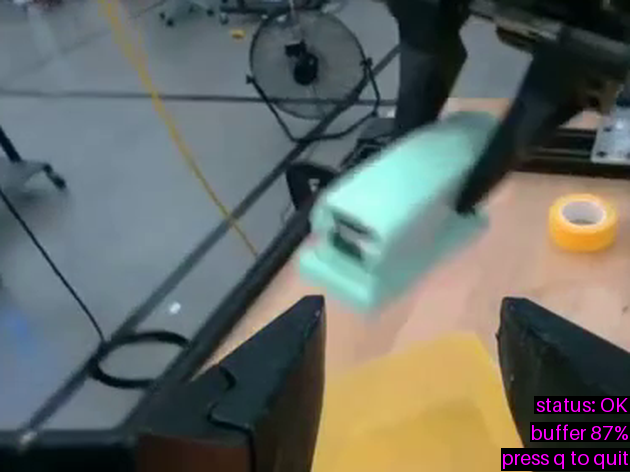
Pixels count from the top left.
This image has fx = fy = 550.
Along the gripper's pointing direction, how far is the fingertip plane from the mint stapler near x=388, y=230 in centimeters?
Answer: ~6.9cm
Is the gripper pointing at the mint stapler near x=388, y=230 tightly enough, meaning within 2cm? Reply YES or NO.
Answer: YES
